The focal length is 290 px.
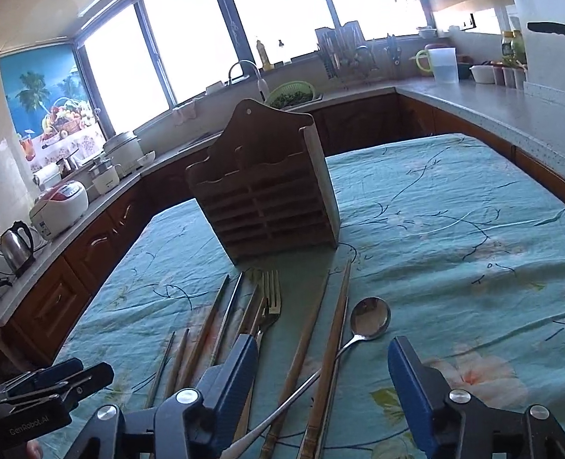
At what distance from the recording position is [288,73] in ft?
5.404

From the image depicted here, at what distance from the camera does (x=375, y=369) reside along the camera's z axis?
0.590ft

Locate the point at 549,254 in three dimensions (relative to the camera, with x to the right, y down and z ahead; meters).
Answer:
(0.252, 0.014, 0.188)

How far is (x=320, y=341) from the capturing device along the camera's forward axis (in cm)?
22.2

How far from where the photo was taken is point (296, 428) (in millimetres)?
163

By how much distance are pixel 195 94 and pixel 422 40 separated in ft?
5.314

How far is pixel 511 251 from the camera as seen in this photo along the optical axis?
0.706ft

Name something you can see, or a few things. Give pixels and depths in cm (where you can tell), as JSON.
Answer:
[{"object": "tropical fruit poster", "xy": [47, 98]}, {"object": "pale stone counter", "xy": [550, 130], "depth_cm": 30.4}, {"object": "steel kettle", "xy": [18, 244]}]

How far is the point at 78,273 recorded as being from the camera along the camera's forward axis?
3.290 ft

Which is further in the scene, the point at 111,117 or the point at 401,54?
the point at 111,117

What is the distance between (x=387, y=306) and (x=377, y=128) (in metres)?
1.230

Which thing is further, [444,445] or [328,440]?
[328,440]

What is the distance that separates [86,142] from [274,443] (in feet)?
8.202

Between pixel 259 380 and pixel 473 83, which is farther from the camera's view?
pixel 473 83

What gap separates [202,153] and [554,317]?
1507 millimetres

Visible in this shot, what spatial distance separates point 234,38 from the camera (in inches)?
67.16

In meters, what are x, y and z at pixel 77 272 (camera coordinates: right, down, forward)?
(-0.884, 0.146, 0.999)

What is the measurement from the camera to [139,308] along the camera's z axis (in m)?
0.368
